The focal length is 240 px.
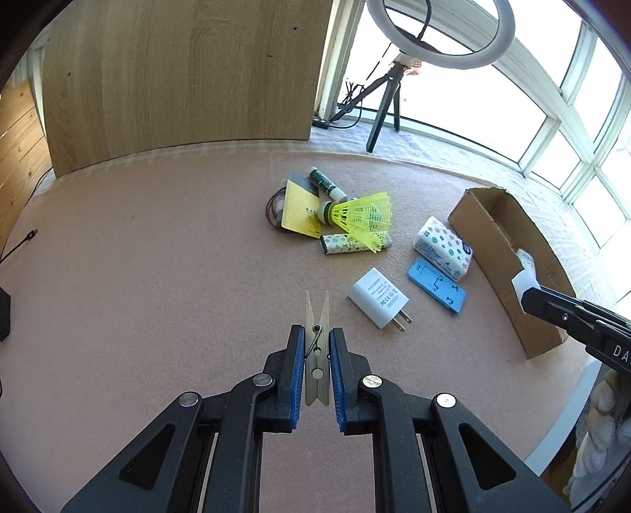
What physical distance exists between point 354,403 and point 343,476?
13.7 centimetres

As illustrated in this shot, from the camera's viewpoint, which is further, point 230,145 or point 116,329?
point 230,145

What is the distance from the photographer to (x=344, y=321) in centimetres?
21.5

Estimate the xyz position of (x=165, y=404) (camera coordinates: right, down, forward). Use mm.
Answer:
(-121, 108, 143)

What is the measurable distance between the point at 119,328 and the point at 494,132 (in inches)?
41.59

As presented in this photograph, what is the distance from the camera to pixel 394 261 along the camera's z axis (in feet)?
0.869

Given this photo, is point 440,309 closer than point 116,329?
No

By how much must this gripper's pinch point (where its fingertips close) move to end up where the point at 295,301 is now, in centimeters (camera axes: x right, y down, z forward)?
(-1.9, -0.6, 8.7)

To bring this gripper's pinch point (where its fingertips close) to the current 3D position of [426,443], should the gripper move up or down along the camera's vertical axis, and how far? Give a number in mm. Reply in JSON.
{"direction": "down", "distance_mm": 23}

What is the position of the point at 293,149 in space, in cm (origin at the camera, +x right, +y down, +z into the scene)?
(-3.9, -19.7, 36.5)

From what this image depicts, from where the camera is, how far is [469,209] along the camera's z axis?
28.5 centimetres

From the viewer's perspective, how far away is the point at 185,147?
1.084ft

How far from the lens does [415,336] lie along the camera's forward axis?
0.218 meters

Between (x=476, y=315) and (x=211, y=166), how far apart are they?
40.8 centimetres

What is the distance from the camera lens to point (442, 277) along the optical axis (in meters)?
0.259

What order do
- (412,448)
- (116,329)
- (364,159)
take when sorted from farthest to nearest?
(364,159)
(116,329)
(412,448)

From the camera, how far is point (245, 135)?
0.359 metres

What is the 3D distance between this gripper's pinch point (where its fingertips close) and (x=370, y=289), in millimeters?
95

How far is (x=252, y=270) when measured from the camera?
0.743 feet

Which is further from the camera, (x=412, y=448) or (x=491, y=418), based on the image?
(x=491, y=418)

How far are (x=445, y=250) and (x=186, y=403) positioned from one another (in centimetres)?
27.9

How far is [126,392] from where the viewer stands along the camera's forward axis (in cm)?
13.8

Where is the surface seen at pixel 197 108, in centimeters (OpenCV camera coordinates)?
(-19.5, -26.2, 29.5)

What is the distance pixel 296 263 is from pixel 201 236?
0.108 meters

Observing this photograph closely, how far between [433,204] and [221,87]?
0.391 meters

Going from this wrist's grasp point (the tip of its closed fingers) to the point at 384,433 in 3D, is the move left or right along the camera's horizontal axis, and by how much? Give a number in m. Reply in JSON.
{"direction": "right", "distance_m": 0.019}

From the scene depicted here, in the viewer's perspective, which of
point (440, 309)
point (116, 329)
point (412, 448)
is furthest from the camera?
point (440, 309)
